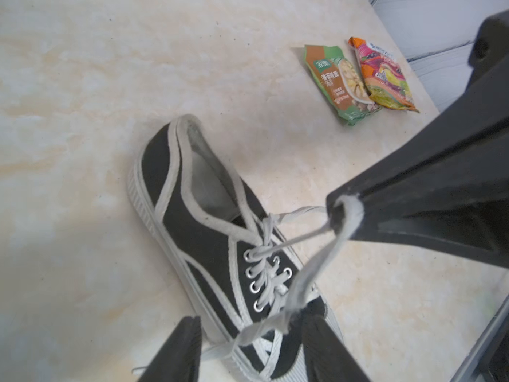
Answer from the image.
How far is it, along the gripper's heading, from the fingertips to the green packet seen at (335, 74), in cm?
Around 38.3 centimeters forward.
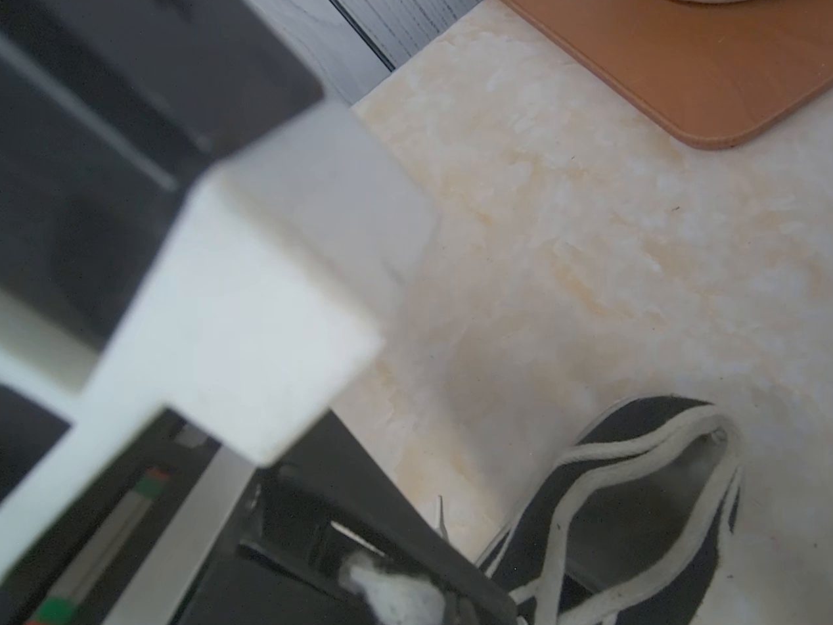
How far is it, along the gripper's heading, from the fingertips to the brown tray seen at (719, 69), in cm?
Around 28.8 centimeters forward.
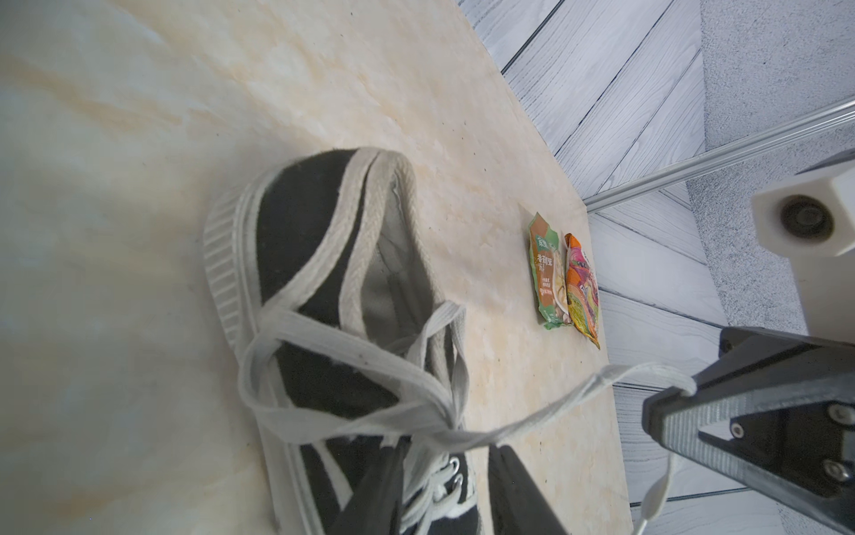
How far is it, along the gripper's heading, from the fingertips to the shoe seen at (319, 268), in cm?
Around 2.7 centimeters forward.
